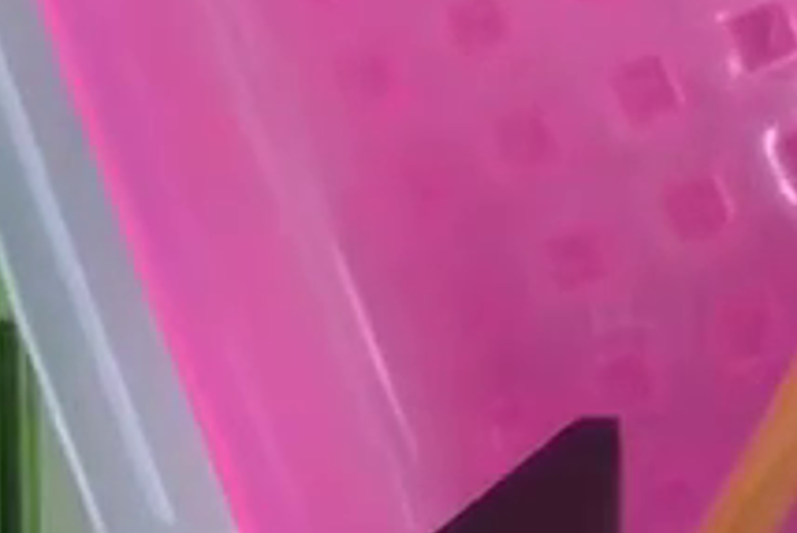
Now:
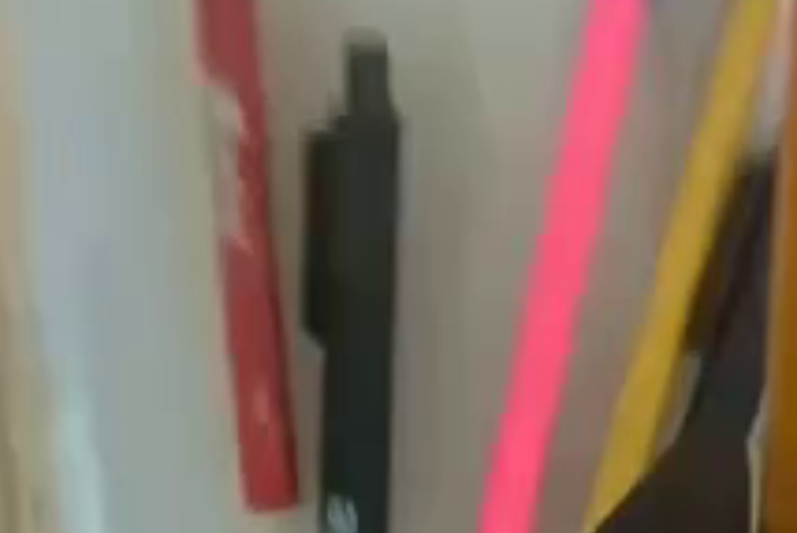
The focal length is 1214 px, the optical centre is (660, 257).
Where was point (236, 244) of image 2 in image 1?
out of view
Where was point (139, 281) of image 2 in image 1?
out of view
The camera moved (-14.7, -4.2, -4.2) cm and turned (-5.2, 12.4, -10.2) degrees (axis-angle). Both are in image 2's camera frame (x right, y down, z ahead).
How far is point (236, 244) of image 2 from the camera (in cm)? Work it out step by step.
Match in image 1: out of view, so can't triangulate
Depth ≈ 17.5 cm
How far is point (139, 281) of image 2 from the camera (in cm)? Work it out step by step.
Match in image 1: out of view, so can't triangulate
Depth ≈ 17.8 cm
